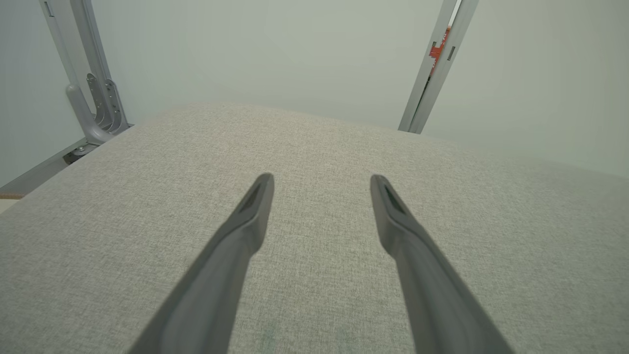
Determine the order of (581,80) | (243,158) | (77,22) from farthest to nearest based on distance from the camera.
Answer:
(77,22), (581,80), (243,158)

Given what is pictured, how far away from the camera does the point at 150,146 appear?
1.000ft

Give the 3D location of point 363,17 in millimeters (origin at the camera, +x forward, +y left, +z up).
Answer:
(602, -123, 382)

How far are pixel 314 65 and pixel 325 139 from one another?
40.6 centimetres

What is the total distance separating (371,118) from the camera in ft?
2.45

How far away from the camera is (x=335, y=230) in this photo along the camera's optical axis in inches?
8.86

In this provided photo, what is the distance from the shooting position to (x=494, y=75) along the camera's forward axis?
2.079 feet

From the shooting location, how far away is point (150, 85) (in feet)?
2.57

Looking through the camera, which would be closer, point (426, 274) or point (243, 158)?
point (426, 274)

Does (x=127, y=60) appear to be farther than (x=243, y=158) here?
Yes

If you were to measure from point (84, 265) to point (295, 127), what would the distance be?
296 millimetres

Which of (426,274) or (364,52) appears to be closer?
(426,274)

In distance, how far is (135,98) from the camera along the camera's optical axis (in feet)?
2.68

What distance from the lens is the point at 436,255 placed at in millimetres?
67

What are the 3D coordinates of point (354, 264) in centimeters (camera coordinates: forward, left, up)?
(20.0, -3.3, -8.1)

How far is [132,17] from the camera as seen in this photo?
671 millimetres

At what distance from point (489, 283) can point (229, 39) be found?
30.44 inches

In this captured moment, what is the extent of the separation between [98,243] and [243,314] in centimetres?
13.7

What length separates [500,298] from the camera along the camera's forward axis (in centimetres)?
19.1

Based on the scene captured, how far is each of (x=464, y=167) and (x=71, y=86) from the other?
1.04 m

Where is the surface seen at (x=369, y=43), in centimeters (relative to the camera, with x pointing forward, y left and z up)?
(63.3, -14.3, 33.2)

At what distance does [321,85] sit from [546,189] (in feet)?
1.86

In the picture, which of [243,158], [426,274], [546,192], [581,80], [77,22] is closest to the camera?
[426,274]
